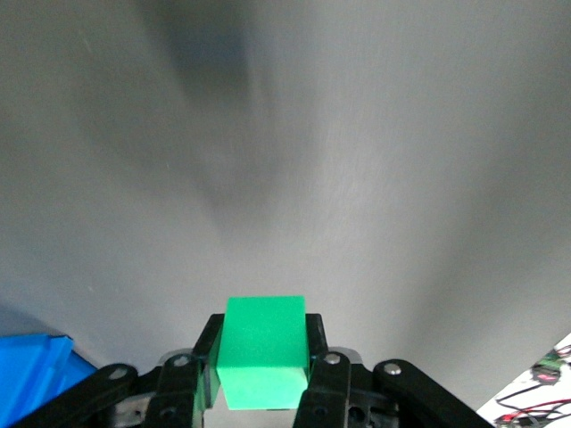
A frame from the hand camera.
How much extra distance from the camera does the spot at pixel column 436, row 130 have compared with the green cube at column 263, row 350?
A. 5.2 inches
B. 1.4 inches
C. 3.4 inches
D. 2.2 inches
C. 3.4 inches
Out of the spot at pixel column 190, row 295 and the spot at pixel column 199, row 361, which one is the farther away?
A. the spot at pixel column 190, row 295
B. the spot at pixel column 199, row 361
A. the spot at pixel column 190, row 295
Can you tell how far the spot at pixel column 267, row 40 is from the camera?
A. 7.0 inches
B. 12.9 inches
A. 7.0 inches
